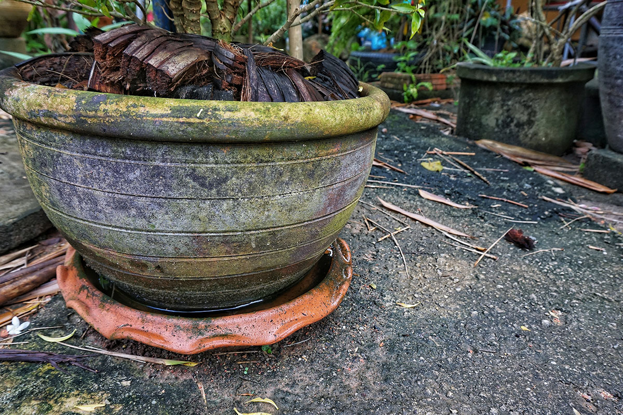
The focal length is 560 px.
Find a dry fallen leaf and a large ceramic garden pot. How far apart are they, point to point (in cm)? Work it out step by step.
Dry fallen leaf: at (527, 155), depth ≈ 158.6 cm
Large ceramic garden pot: at (522, 104), depth ≈ 159.6 cm
Offset across the image ≈ 14.8 cm
Depth offset = 159.6 - 158.6 = 1.0 cm
Straight-line distance = √(offset across the image² + depth offset²) = √(14.8² + 1.0²) = 14.8 cm
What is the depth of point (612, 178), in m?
1.403
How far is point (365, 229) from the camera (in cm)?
117.7
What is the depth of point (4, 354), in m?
0.823
